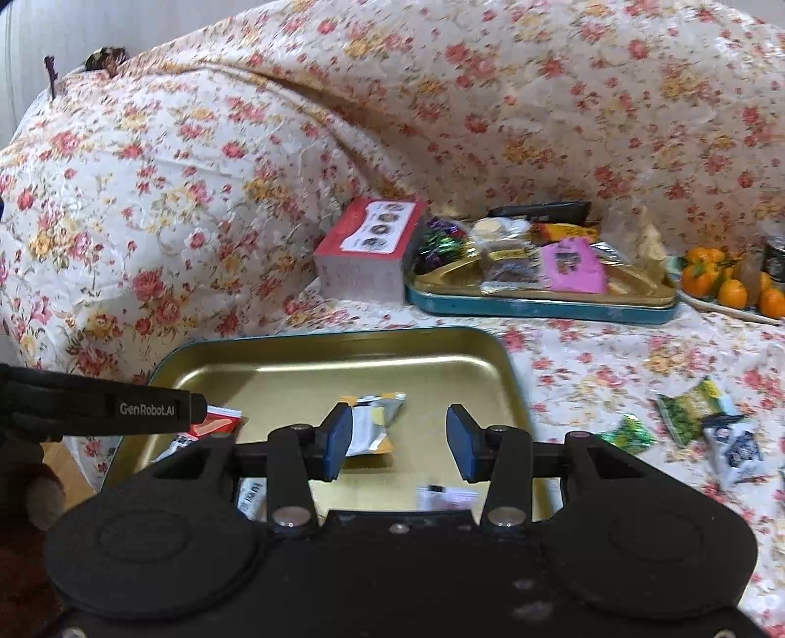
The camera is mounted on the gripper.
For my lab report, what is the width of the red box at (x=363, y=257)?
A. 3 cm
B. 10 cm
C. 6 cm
B
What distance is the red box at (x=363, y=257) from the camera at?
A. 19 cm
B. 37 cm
B
